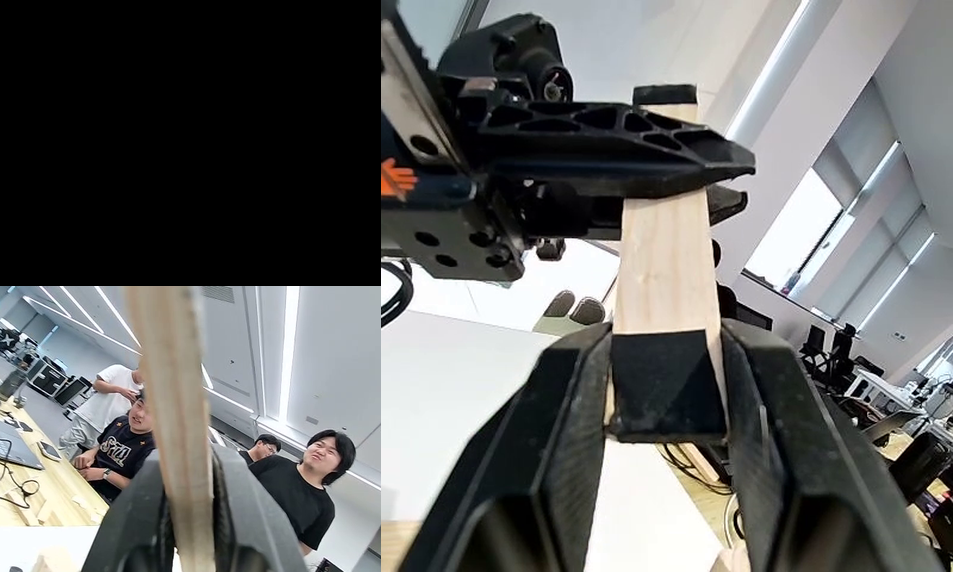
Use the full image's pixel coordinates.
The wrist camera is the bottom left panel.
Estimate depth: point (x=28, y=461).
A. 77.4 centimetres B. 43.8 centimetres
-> A. 77.4 centimetres
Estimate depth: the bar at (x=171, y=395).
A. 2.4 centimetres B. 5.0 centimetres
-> B. 5.0 centimetres
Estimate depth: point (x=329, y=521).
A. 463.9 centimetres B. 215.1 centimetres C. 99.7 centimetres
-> C. 99.7 centimetres
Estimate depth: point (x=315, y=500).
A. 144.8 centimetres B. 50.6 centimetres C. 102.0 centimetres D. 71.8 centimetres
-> C. 102.0 centimetres
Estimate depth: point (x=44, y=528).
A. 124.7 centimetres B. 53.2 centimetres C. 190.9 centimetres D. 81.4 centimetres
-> B. 53.2 centimetres
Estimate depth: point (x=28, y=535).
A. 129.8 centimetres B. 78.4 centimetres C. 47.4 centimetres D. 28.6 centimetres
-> C. 47.4 centimetres
